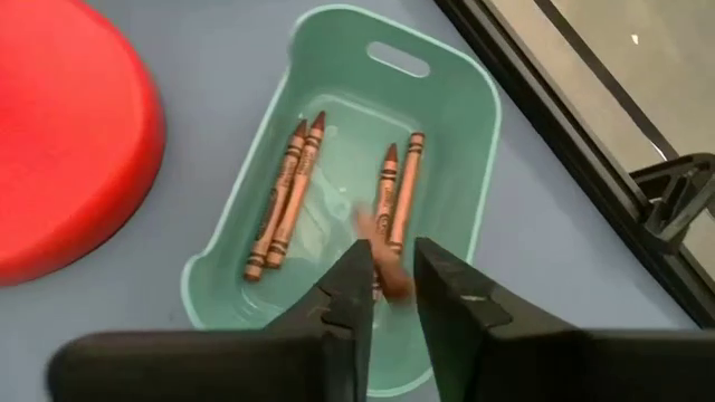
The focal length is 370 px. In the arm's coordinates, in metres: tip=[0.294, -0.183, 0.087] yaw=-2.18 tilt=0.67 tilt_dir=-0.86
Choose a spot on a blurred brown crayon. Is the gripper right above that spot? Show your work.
Blurred brown crayon: at (380, 251)
Where the gripper would land: (344, 281)
Error right in the image ≈ 0.018 m
Error up in the image ≈ 0.015 m
Image right, in the arm's axes = (cos(yaw), sin(yaw)) = (cos(-2.18), sin(-2.18)) = (-0.572, -0.820)
Image up, in the arm's axes = (-sin(yaw), cos(yaw)) = (0.820, -0.572)
Move = error right · image right + error up · image up = 0.018 · (-0.572, -0.820) + 0.015 · (0.820, -0.572) = (0.002, -0.023) m
Target = tip + move = (0.294, -0.183) + (0.002, -0.023) = (0.296, -0.206) m
Distance to move = √(0.002² + (-0.023)²) = 0.023 m
Lined up (within 0.02 m)? 0.023 ≥ 0.02, so no
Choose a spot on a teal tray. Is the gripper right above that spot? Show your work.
Teal tray: at (469, 112)
Where the gripper would land: (344, 281)
Error right in the image ≈ 0.057 m
Error up in the image ≈ 0.082 m
Image right, in the arm's axes = (cos(yaw), sin(yaw)) = (cos(-2.18), sin(-2.18)) = (-0.572, -0.820)
Image up, in the arm's axes = (-sin(yaw), cos(yaw)) = (0.820, -0.572)
Move = error right · image right + error up · image up = 0.057 · (-0.572, -0.820) + 0.082 · (0.820, -0.572) = (0.035, -0.094) m
Target = tip + move = (0.294, -0.183) + (0.035, -0.094) = (0.329, -0.277) m
Distance to move = √(0.035² + (-0.094)²) = 0.100 m
Lined up (within 0.02 m)? 0.100 ≥ 0.02, so no
